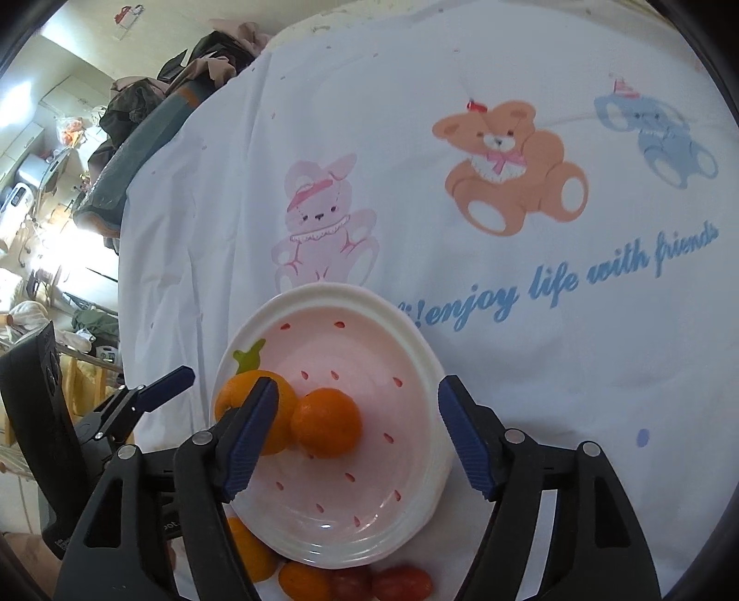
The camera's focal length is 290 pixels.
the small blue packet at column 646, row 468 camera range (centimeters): No small blue packet in view.
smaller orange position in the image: column 328, row 423
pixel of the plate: column 351, row 294
